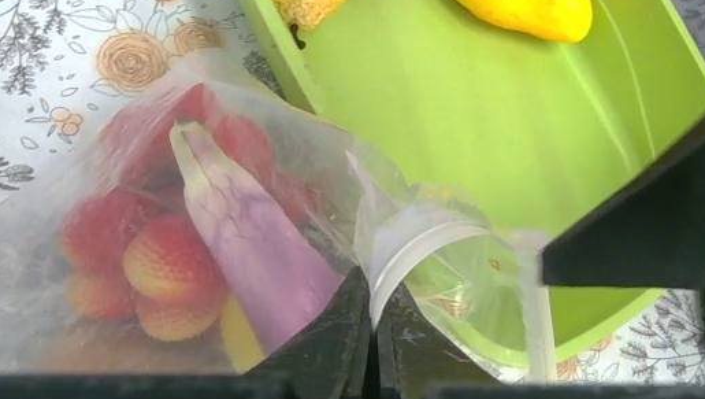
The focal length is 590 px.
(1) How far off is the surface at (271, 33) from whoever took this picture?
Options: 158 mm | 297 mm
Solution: 297 mm
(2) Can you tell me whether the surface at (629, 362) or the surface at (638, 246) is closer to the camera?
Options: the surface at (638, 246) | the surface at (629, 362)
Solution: the surface at (638, 246)
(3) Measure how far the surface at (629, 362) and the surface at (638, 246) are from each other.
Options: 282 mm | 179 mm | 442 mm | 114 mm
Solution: 282 mm
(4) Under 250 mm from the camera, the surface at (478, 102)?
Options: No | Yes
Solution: No
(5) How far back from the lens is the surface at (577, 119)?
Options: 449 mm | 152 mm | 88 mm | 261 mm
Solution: 449 mm
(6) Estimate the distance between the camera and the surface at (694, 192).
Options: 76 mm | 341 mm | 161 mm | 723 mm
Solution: 161 mm
